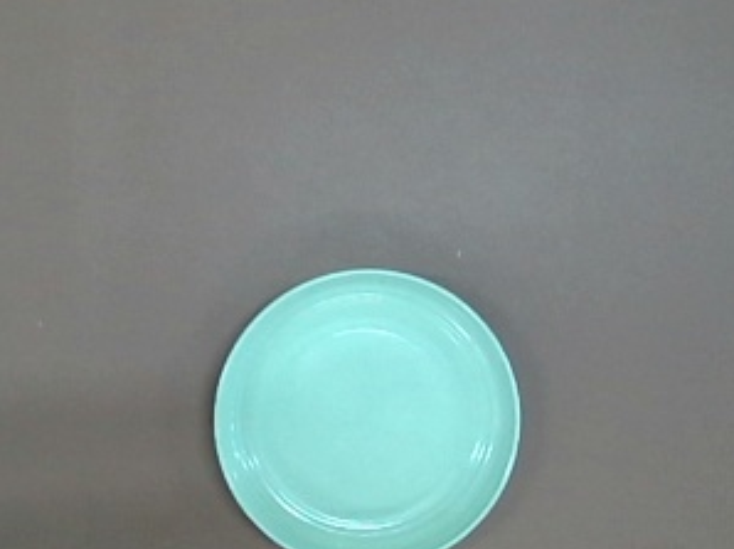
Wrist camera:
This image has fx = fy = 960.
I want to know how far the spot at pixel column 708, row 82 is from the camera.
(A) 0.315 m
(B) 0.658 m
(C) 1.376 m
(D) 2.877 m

(B) 0.658 m

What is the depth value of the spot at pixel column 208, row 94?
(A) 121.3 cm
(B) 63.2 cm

(B) 63.2 cm

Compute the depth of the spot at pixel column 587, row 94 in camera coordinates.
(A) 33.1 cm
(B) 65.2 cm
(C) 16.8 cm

(B) 65.2 cm

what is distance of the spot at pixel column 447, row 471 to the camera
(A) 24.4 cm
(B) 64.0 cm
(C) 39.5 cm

(B) 64.0 cm

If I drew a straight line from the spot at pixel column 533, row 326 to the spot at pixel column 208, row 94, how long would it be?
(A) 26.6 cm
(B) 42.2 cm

(A) 26.6 cm

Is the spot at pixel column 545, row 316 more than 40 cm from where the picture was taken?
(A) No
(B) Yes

(B) Yes

